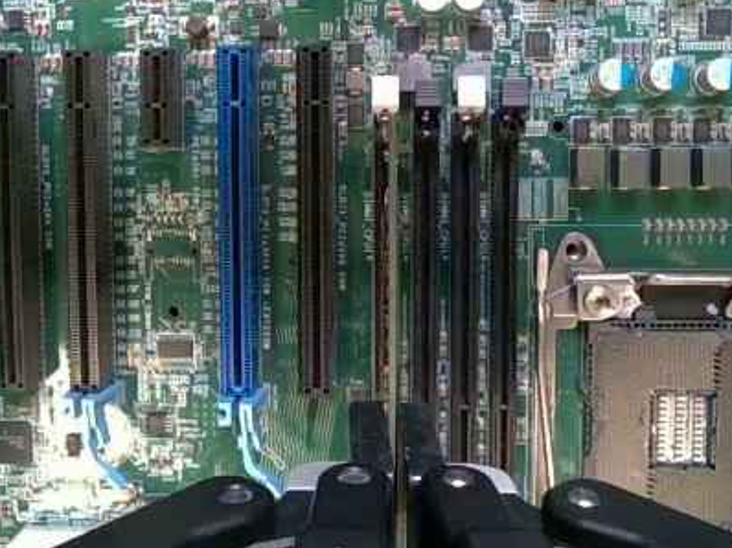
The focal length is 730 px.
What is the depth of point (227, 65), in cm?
18.4
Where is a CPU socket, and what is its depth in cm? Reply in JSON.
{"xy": [683, 414], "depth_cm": 18.8}
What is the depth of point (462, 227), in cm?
18.7
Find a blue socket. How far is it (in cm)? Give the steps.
Position in the image: (236, 221)
Edges: (236, 45), (241, 398)
Size in pixels = √((241 − 236)² + (398 − 45)²) = 353 px
Physical size ≈ 9.0 cm
Distance = focal length × physical size / size in pixels = 730 × 9.0 / 353 = 18.6 cm
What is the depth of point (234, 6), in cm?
19.1
